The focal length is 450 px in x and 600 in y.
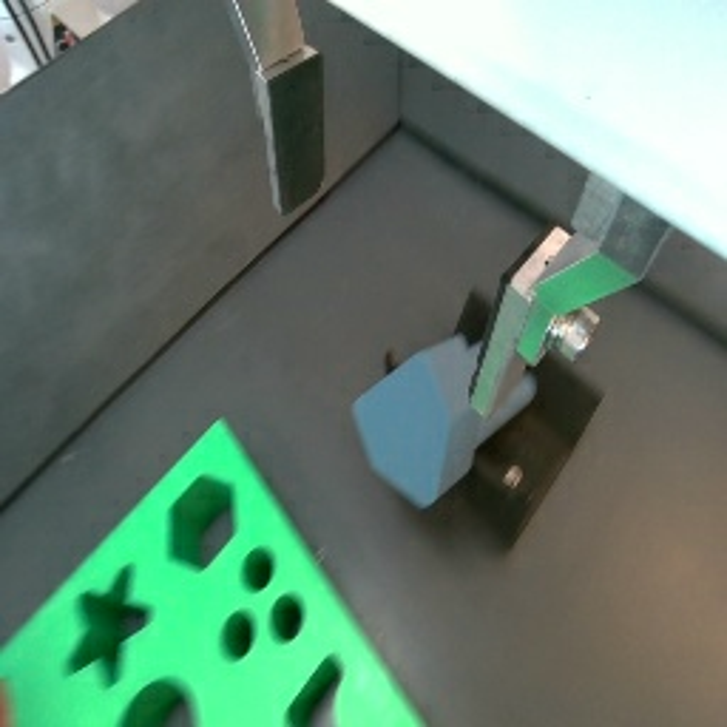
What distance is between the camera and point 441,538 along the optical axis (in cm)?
33.3

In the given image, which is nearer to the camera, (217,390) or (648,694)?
(648,694)

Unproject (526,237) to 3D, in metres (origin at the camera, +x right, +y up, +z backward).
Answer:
(0.172, 0.097, -0.443)

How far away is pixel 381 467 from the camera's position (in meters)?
0.269

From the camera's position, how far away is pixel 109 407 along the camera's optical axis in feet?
1.406

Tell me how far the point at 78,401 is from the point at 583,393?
0.439 meters

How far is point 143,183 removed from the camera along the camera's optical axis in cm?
42.6

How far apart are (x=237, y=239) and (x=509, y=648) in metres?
0.372

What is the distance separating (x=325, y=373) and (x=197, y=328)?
146 mm

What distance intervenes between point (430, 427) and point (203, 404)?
0.253m

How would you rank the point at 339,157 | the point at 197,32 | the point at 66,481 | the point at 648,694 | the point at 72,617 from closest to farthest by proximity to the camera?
the point at 648,694 < the point at 72,617 < the point at 66,481 < the point at 197,32 < the point at 339,157

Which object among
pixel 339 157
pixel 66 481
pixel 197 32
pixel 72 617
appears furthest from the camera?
pixel 339 157

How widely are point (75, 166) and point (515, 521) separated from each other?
433 millimetres

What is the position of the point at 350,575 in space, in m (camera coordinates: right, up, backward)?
(-0.003, -0.117, -0.331)

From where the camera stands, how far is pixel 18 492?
1.320ft

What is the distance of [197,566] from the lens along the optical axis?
337 millimetres

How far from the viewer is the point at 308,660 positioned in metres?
0.265

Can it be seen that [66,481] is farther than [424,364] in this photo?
Yes

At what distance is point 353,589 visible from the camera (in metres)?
0.327

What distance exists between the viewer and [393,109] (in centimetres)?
53.0

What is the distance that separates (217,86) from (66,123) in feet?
0.456

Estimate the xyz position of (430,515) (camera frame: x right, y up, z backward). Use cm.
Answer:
(5.8, -8.6, -34.2)

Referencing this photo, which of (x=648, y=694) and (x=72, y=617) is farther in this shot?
(x=72, y=617)
